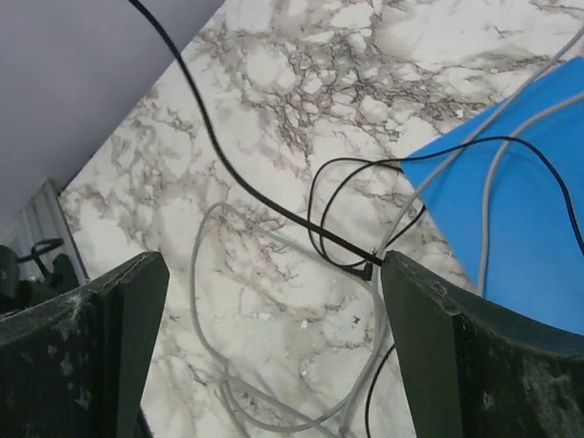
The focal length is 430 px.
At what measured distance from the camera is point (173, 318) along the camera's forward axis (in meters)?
0.44

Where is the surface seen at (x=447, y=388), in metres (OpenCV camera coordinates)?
(0.032, 0.035, 0.089)

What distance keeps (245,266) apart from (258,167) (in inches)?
4.44

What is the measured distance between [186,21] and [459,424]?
2.435 ft

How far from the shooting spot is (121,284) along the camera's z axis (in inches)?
4.40

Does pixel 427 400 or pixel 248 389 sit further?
pixel 248 389

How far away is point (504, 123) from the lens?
0.33 meters

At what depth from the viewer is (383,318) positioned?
32.7 cm

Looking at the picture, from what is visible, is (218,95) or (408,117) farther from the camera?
(218,95)

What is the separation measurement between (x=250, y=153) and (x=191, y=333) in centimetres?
20.2

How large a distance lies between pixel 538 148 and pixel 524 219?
0.191 ft

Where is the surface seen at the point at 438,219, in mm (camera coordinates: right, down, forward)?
(112, 0, 326)

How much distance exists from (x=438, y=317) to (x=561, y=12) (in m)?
0.38

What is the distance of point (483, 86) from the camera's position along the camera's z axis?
0.36 meters

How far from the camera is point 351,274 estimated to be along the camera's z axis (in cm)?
35.5

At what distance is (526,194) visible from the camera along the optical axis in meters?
0.30

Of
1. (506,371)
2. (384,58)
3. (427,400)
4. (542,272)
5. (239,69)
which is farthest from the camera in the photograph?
(239,69)

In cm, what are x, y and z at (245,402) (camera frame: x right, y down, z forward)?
(-3.9, 15.3, 35.8)

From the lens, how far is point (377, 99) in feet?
1.37

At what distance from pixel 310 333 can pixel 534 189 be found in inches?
7.85

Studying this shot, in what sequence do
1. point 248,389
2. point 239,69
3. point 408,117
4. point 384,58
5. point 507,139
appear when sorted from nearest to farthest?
1. point 507,139
2. point 248,389
3. point 408,117
4. point 384,58
5. point 239,69

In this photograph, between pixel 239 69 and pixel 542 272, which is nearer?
pixel 542 272

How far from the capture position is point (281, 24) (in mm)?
553
